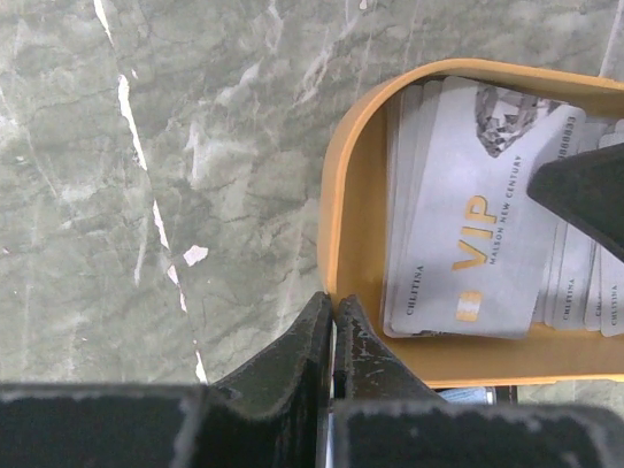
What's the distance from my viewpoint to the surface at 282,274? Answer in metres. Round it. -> 0.19 metres
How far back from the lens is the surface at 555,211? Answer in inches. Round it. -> 6 inches
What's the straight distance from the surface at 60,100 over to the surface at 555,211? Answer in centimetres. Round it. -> 17 centimetres
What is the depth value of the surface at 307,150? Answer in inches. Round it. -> 7 inches
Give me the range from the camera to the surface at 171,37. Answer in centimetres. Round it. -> 17 centimetres
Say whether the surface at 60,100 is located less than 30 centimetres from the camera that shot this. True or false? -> true
